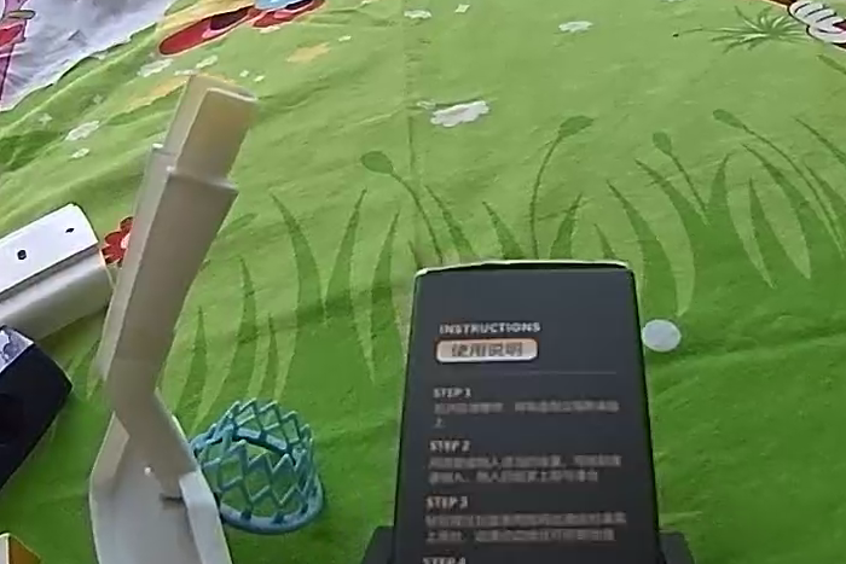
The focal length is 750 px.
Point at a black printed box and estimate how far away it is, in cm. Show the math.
Pixel: (527, 449)
Endpoints: (393, 527), (658, 518)
Span in the image = √((658 - 393)² + (527 - 518)²) = 265 px
Physical span ≈ 3.7 cm
Depth = focal length × physical span / span in the image = 750 × 3.7 / 265 = 10.5 cm
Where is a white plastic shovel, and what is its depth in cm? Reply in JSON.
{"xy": [158, 522], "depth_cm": 15.0}
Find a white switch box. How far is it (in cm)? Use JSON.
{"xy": [13, 298], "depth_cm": 20.7}
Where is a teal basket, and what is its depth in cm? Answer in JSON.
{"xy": [261, 467], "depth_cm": 15.5}
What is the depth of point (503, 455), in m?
0.107
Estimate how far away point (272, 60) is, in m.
0.317
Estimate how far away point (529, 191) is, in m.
0.229
